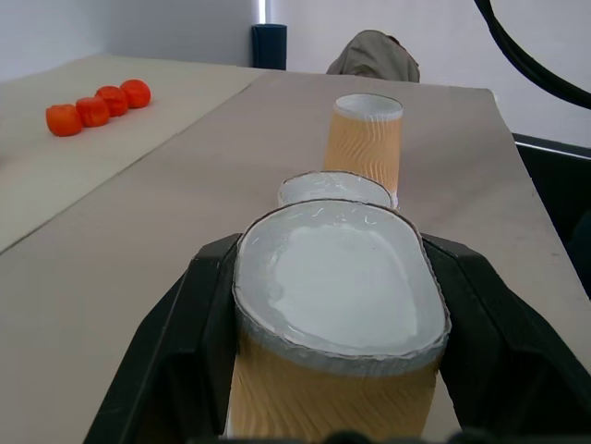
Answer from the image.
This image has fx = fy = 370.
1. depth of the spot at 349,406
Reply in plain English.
68 mm or so.
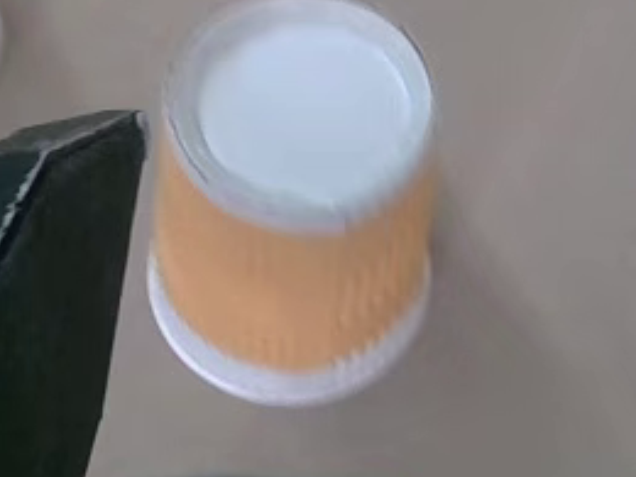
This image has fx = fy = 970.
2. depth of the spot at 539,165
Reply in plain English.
274 mm or so.
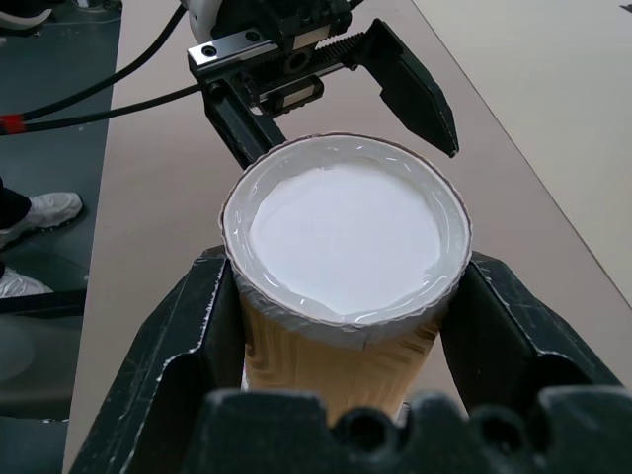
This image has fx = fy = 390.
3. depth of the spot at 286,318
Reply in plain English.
72 mm or so.
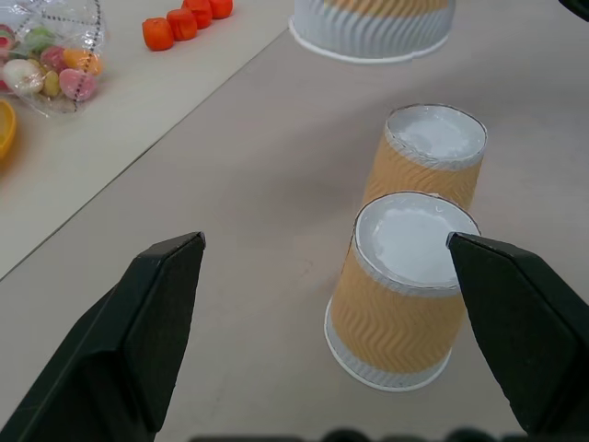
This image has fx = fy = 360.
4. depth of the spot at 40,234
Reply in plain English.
266 mm or so.
